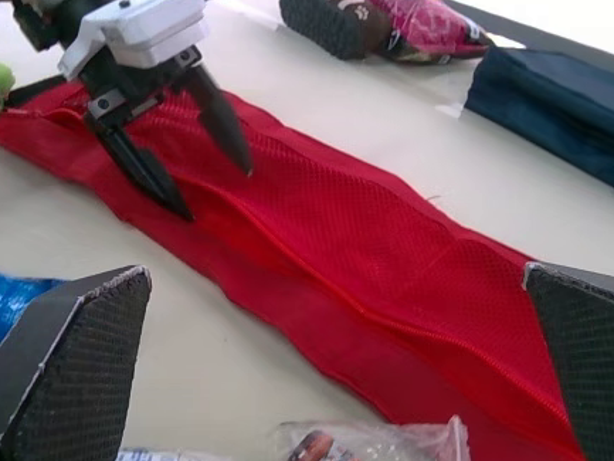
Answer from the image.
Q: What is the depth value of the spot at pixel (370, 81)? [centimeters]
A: ~56.8 cm
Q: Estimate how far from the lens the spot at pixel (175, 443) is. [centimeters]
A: ~21.5 cm
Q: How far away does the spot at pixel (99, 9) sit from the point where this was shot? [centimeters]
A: ~27.8 cm
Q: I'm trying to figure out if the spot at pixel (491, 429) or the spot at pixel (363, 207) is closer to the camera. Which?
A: the spot at pixel (491, 429)
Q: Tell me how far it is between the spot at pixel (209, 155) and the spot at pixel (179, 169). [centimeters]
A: ~2.2 cm
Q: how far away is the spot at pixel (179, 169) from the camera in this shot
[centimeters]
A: ~35.3 cm
